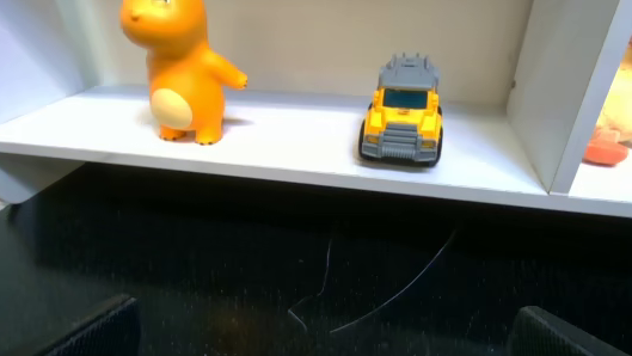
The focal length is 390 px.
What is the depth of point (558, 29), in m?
0.288
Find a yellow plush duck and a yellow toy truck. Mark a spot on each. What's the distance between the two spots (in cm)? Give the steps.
Yellow plush duck: at (629, 116), depth: about 29.9 cm
Yellow toy truck: at (403, 132), depth: about 28.0 cm
Gap across the image: about 18.3 cm
Depth gap = 29.9 - 28.0 = 1.9 cm
Distance = sqrt(gap across the image^2 + depth gap^2) = sqrt(18.3^2 + 1.9^2) = 18.4 cm
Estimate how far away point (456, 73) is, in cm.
42.2
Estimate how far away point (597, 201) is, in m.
0.263
